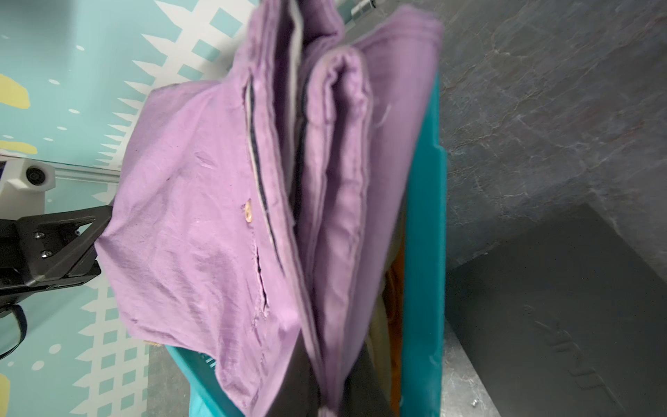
Q1. how far is it pixel (295, 346) to pixel (600, 26)
A. 0.239 meters B. 0.146 meters C. 0.389 meters
A1. A

Q2. Is pixel (543, 21) out past 0.079 meters from the camera?
A. No B. Yes
A2. B

Q3. So which is further, pixel (600, 26) or pixel (295, 346)?
A. pixel (600, 26) B. pixel (295, 346)
A3. A

Q4. At what distance from the camera does pixel (525, 348) appear?
A. 0.069 meters B. 0.277 meters C. 0.138 meters D. 0.554 meters
A4. C

